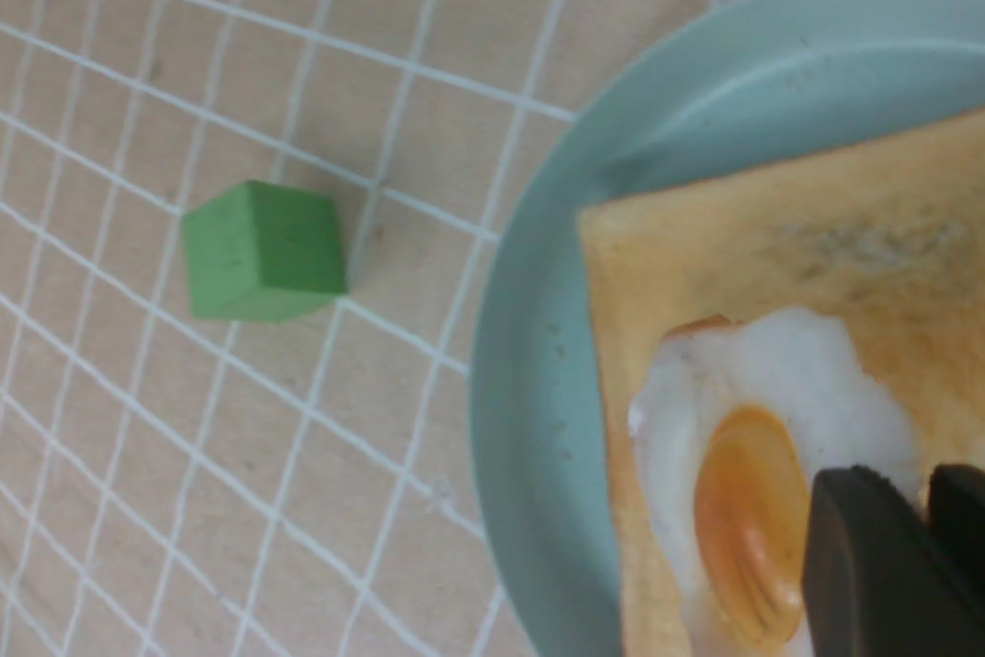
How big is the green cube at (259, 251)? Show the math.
Real size ≈ 4.9 cm
Opposite edges: (185, 261), (340, 241)
Size in the image = √((340 - 185)² + (261 - 241)²) = 156 px
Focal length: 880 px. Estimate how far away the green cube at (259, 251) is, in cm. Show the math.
Depth = focal length · real size / size in the image = 880 · 4.9 / 156 = 27.6 cm
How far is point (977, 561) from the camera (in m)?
0.10
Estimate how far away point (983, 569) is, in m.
0.10
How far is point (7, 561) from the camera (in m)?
0.41
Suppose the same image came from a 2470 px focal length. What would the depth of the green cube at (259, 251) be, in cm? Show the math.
Depth = focal length · real size / size in the image = 2470 · 4.9 / 156 = 77.6 cm
